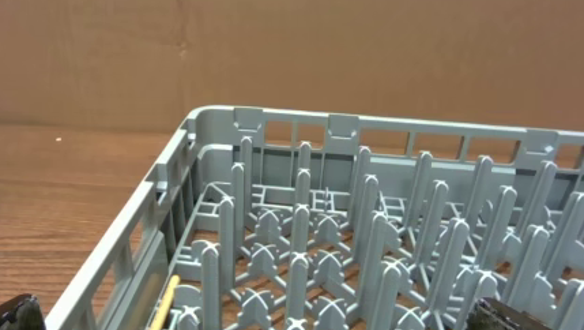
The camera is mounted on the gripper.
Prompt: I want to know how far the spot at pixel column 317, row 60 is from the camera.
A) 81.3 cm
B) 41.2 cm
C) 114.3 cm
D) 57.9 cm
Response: D)

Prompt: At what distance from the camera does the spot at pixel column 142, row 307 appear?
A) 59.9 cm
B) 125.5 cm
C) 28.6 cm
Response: C)

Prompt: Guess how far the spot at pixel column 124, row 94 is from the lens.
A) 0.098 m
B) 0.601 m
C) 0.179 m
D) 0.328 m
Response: B)

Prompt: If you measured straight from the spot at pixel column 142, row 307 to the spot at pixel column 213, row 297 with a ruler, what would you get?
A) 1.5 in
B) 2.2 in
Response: B)

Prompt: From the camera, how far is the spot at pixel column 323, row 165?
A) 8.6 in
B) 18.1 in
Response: B)

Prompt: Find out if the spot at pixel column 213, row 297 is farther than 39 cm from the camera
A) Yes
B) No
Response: B)

